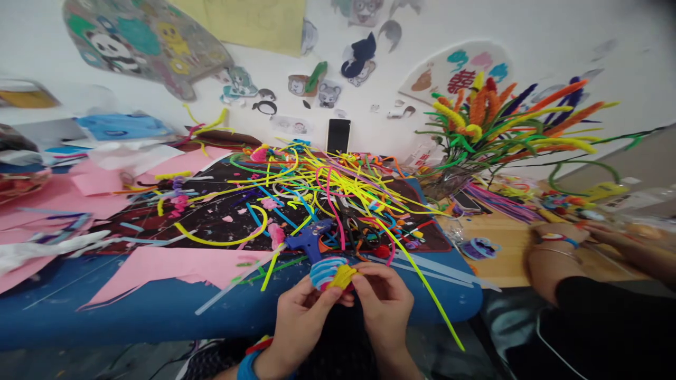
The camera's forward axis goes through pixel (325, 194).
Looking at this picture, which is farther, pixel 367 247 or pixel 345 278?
pixel 367 247

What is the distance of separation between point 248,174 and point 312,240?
0.922 ft

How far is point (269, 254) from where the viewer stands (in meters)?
0.273

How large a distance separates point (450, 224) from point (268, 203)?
501 millimetres

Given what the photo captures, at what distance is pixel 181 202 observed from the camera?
0.320m

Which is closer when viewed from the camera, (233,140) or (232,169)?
(232,169)

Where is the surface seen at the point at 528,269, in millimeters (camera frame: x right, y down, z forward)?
(495, 243, 407)

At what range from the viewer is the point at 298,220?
34.4cm

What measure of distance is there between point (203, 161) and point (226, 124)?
23.1 centimetres

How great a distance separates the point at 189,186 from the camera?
372 mm

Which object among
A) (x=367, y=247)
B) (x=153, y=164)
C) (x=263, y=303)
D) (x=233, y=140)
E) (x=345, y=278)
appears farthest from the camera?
(x=233, y=140)

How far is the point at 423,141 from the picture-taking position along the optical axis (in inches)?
23.64

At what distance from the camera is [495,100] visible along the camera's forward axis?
1.008 feet

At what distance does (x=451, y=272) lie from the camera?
31.3 centimetres

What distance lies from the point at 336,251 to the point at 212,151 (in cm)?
47.6

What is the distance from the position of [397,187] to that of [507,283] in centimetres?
37.4

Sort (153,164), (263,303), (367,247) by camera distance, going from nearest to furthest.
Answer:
(263,303), (367,247), (153,164)

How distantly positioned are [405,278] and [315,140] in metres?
0.560

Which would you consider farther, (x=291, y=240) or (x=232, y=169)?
(x=232, y=169)

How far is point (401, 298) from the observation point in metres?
0.195

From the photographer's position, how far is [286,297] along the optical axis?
19.9 centimetres

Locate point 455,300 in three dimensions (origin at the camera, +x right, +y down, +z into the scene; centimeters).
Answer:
(23.2, 25.2, 29.8)

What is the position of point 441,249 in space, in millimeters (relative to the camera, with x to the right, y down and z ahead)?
(245, 156, 354)
